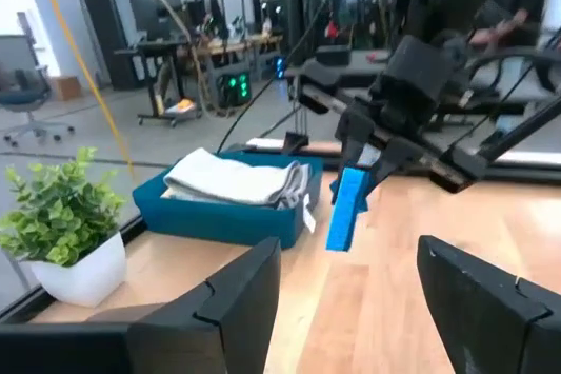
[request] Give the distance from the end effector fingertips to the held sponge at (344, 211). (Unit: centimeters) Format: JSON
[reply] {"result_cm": 13.6}
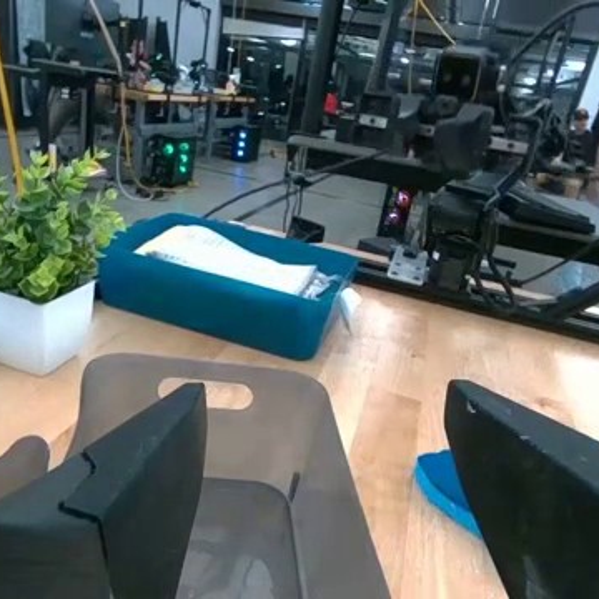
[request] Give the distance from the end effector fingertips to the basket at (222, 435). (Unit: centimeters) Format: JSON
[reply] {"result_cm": 23.7}
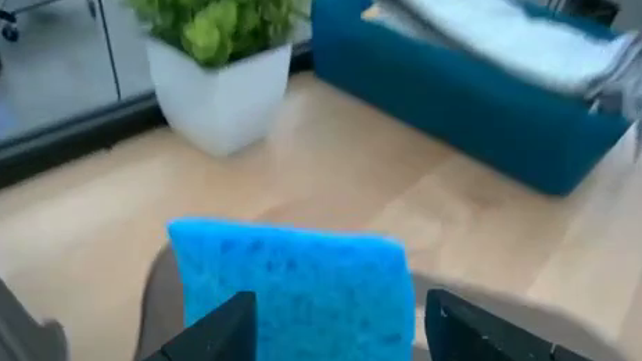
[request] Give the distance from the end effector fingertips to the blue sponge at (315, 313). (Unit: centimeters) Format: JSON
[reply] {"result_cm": 1.4}
